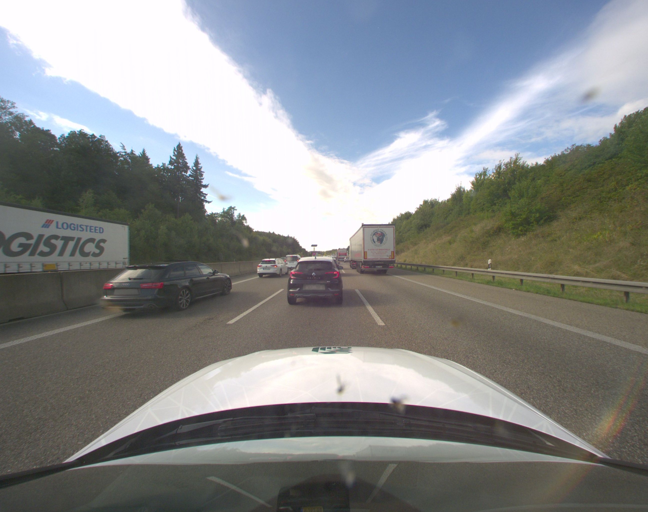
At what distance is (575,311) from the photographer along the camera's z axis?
6.34 metres

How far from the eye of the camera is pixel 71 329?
540 centimetres

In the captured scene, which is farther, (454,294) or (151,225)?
(151,225)

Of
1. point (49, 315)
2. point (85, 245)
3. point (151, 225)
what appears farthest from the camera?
point (151, 225)

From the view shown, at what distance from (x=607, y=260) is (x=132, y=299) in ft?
62.7

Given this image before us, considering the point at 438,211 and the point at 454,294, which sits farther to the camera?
the point at 438,211

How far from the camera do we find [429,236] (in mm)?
46996

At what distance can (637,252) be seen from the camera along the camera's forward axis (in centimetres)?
1072

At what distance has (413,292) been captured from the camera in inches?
397

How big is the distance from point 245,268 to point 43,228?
41.8 feet

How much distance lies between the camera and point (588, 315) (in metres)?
5.94

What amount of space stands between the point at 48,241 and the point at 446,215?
5331 centimetres

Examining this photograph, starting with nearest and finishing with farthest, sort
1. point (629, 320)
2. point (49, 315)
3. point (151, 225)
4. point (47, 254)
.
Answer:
point (629, 320), point (49, 315), point (47, 254), point (151, 225)

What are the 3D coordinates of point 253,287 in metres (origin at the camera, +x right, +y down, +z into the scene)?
(-3.93, 1.69, 12.66)

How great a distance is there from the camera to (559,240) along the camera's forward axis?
630 inches

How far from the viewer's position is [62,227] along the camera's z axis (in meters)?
13.3

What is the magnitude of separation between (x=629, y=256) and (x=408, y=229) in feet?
180

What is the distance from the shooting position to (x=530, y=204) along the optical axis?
2013 cm

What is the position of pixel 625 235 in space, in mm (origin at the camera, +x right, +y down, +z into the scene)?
(15137, -970, 12366)

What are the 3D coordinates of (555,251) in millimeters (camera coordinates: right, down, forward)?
(14093, -191, 15060)

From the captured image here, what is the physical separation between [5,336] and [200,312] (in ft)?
11.6

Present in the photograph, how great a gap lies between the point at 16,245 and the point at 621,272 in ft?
89.1

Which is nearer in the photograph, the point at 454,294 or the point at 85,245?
the point at 454,294
